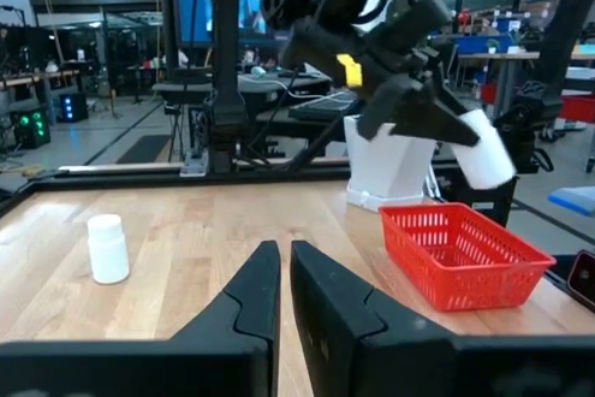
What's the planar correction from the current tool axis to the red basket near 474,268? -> right: 20.2cm, then down: 14.1cm
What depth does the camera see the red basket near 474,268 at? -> 36.0cm
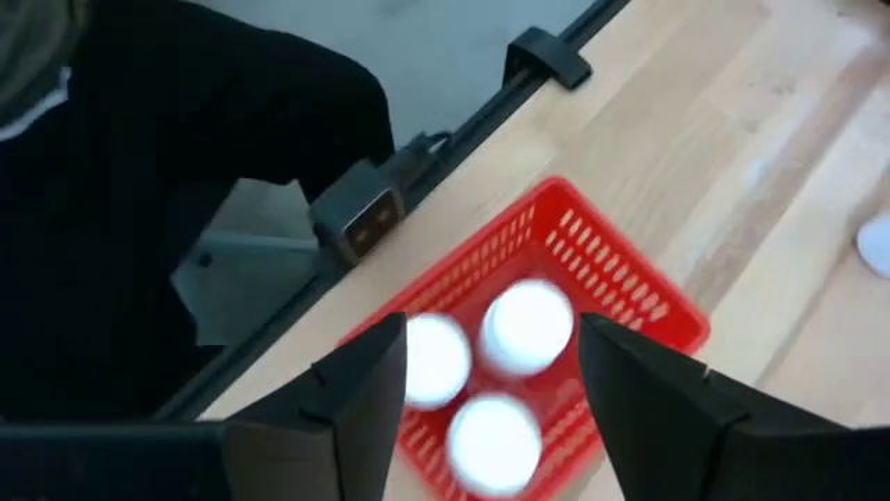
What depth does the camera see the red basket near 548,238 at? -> 27.9cm
